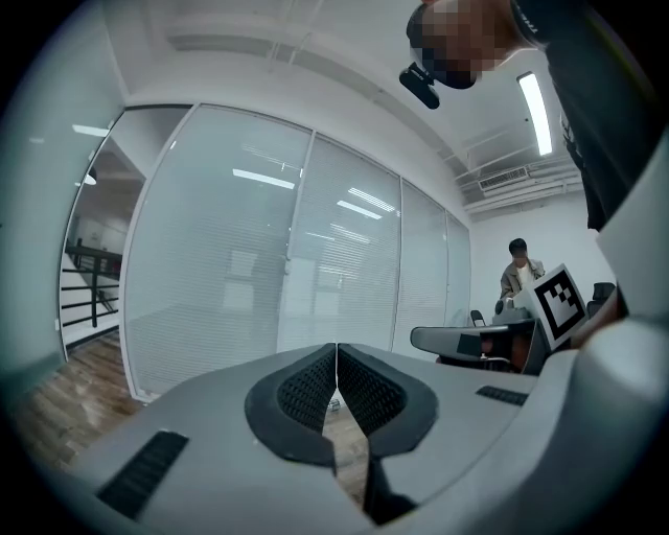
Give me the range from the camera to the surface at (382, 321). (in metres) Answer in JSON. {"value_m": 1.42}
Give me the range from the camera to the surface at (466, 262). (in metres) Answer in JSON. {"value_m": 2.54}
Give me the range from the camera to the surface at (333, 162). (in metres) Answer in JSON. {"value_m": 1.32}
